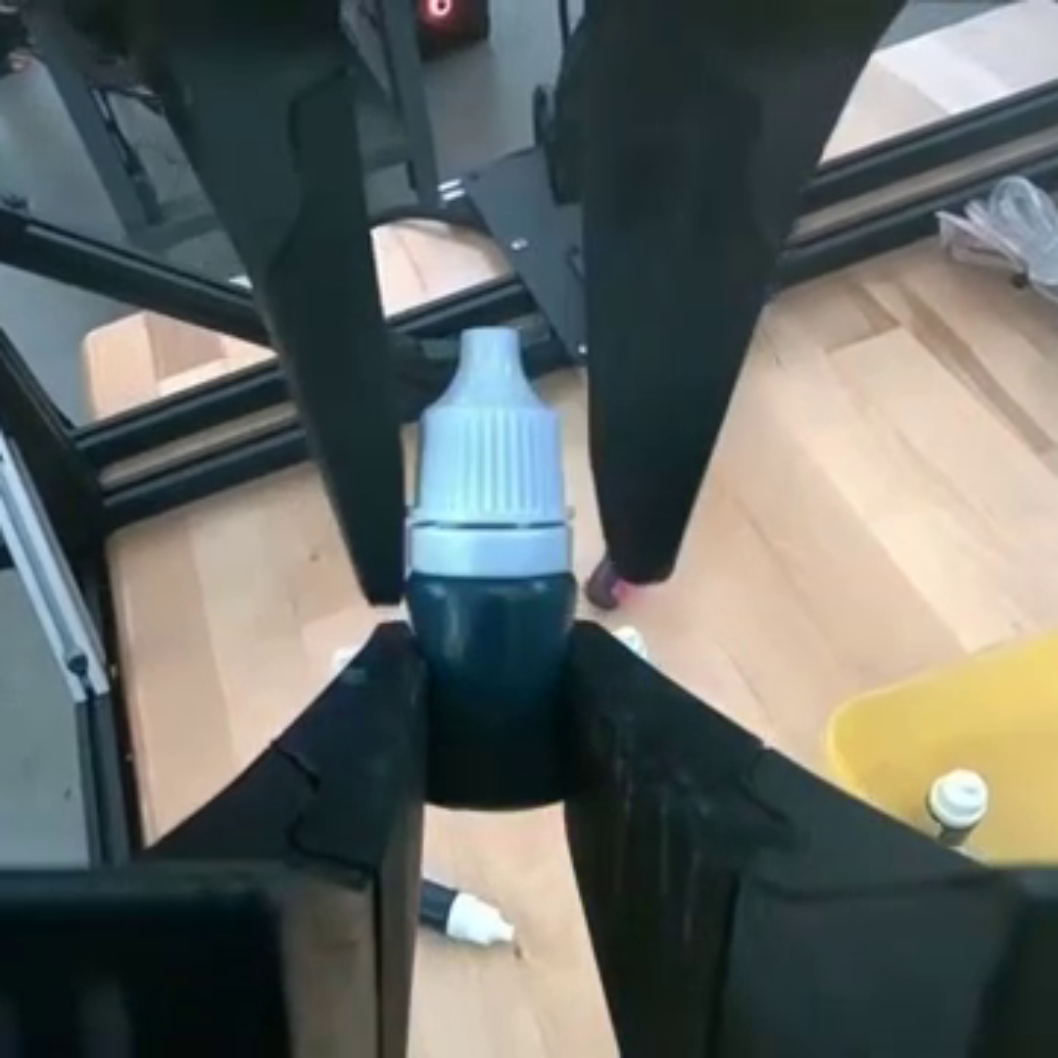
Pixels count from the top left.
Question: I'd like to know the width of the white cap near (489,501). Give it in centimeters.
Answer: In reality, the white cap near (489,501) is 1.4 centimetres wide.

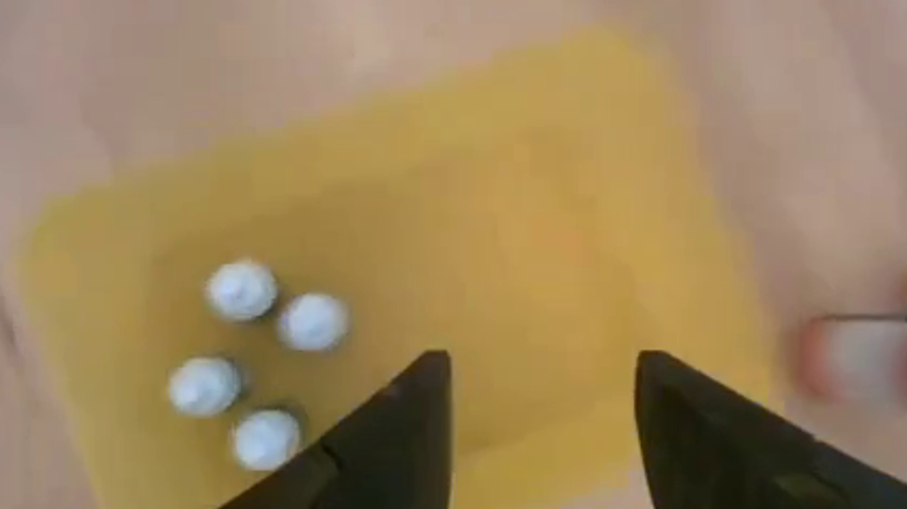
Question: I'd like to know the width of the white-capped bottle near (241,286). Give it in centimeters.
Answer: In reality, the white-capped bottle near (241,286) is 2.0 centimetres wide.

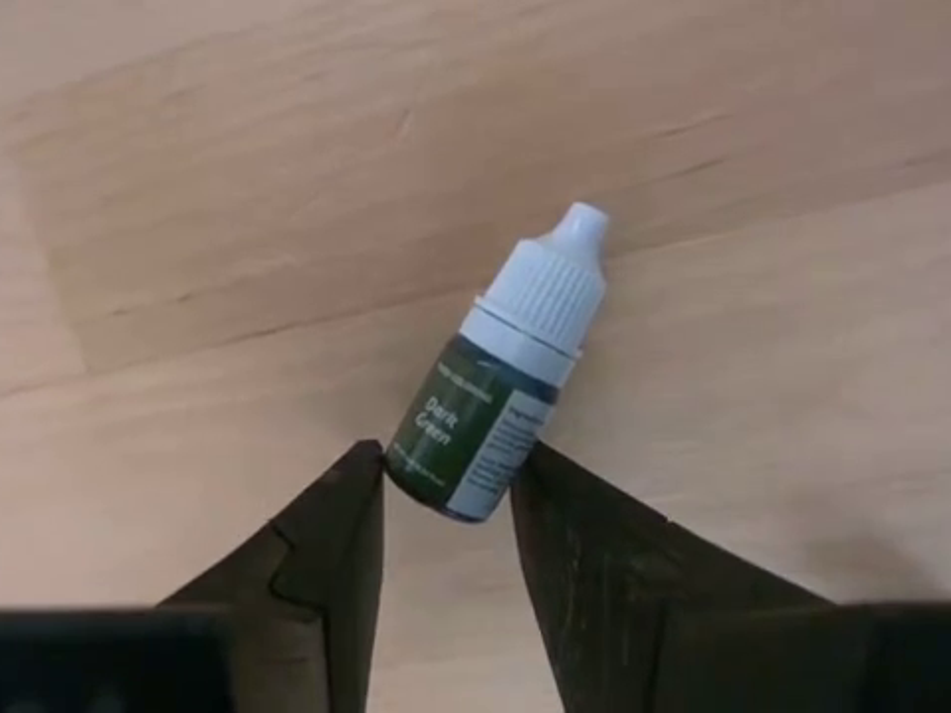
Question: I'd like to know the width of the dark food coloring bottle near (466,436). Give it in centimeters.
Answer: In reality, the dark food coloring bottle near (466,436) is 1.7 centimetres wide.

